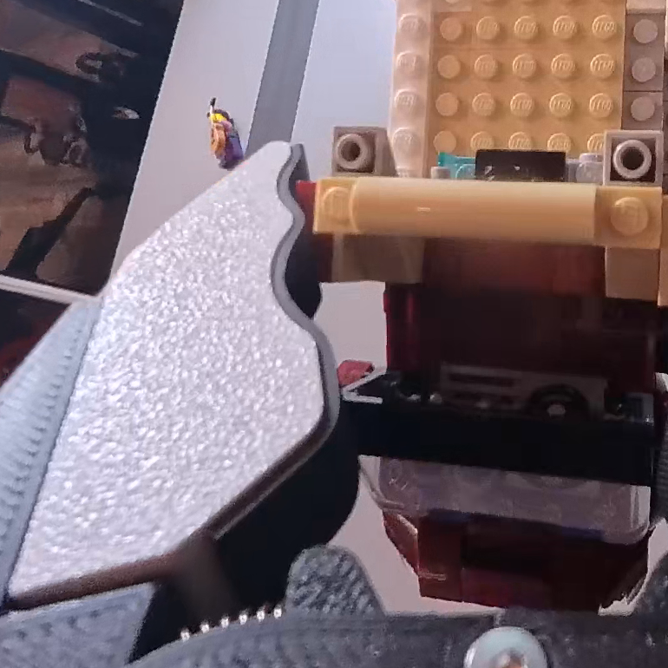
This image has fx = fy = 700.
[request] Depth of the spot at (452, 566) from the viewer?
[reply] 13.8 centimetres
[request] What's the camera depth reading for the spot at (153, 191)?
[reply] 55.3 centimetres
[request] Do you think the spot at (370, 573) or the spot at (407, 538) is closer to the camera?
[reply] The spot at (407, 538)
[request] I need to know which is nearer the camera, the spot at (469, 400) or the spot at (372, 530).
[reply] The spot at (469, 400)
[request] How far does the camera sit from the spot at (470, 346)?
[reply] 12.2 centimetres
